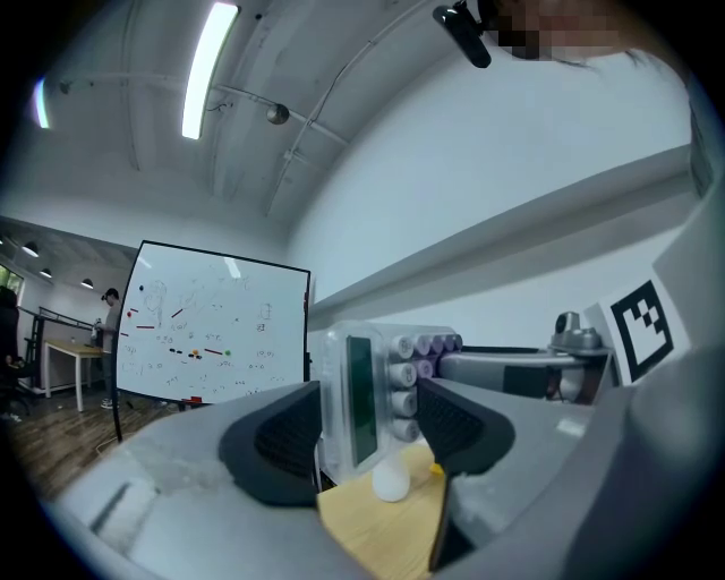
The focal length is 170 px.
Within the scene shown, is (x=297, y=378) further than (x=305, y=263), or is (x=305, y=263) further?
(x=305, y=263)

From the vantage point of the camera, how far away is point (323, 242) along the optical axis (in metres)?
1.232

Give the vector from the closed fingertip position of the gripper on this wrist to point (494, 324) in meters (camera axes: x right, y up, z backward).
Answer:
(0.395, -0.045, -0.348)

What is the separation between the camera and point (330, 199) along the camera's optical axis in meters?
1.324

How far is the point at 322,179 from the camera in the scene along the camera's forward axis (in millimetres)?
1703

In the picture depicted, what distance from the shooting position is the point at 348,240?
940mm

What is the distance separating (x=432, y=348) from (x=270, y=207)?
9.065ft

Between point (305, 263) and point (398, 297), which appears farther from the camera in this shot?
point (305, 263)

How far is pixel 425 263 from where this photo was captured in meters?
0.634

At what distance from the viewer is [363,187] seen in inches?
36.95

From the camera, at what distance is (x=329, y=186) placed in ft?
4.780

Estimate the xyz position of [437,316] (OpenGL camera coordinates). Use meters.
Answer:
(0.274, -0.090, -0.620)

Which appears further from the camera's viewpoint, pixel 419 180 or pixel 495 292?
pixel 419 180

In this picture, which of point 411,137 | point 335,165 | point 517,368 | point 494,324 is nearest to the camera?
point 517,368

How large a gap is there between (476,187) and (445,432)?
0.599 metres

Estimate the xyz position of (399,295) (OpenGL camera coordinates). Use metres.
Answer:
(0.155, -0.009, -0.785)

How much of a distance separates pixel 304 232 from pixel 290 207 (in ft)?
2.633

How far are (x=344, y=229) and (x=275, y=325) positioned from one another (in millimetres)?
718

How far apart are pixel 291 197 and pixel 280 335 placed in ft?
6.330

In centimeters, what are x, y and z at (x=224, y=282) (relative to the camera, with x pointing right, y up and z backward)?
(-82.4, 6.2, -82.8)

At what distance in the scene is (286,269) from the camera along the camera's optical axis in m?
1.070

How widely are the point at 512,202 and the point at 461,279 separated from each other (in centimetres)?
30.5

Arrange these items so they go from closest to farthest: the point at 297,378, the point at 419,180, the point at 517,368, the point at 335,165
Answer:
the point at 517,368, the point at 419,180, the point at 297,378, the point at 335,165

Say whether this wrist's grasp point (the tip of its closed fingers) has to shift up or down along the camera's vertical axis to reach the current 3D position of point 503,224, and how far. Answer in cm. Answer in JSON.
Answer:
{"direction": "up", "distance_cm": 25.2}

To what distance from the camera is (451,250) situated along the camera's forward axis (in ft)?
1.777

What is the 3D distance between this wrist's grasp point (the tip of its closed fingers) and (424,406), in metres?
0.038

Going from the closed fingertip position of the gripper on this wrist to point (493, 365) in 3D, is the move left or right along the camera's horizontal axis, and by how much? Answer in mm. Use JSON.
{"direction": "right", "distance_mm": 78}
